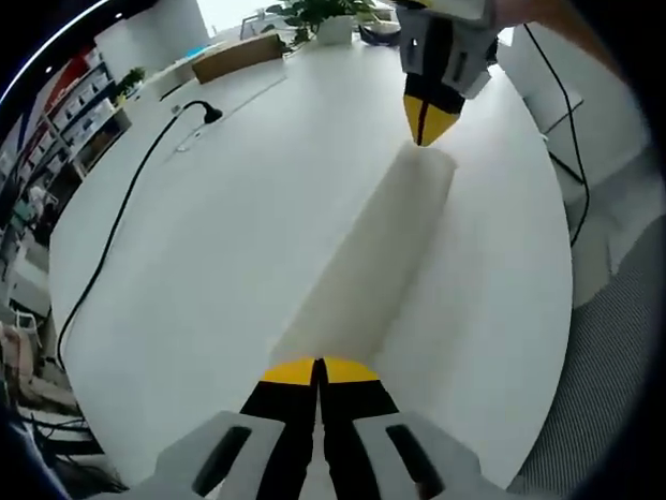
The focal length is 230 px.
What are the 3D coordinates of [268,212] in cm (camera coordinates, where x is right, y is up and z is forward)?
(-6.1, 3.5, 20.8)

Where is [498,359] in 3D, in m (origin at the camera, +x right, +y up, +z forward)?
(0.133, -0.086, 0.129)

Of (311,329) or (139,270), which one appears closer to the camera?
(311,329)

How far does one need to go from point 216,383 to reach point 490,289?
0.778ft

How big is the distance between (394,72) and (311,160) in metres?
0.373

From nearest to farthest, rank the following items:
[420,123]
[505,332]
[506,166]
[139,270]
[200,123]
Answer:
[505,332] → [420,123] → [139,270] → [506,166] → [200,123]

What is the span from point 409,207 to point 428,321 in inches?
4.05

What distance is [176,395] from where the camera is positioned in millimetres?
130

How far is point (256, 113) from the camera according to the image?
0.315m

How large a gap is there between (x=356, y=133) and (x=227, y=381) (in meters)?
0.296

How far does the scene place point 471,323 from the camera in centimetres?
14.6

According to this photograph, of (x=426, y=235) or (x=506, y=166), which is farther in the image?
(x=506, y=166)

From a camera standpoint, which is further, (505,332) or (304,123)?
(304,123)

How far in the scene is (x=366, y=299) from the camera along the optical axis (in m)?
0.163

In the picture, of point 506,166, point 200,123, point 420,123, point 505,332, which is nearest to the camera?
point 505,332

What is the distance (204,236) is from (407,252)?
192mm

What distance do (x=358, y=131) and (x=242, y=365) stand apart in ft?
0.928

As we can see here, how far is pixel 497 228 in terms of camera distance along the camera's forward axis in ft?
0.600

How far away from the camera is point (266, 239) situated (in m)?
0.194

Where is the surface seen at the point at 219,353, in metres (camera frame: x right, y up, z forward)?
(-0.089, -0.082, 0.149)

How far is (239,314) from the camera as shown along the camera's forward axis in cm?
16.4

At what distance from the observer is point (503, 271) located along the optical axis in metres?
0.162

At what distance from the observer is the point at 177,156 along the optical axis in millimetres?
289
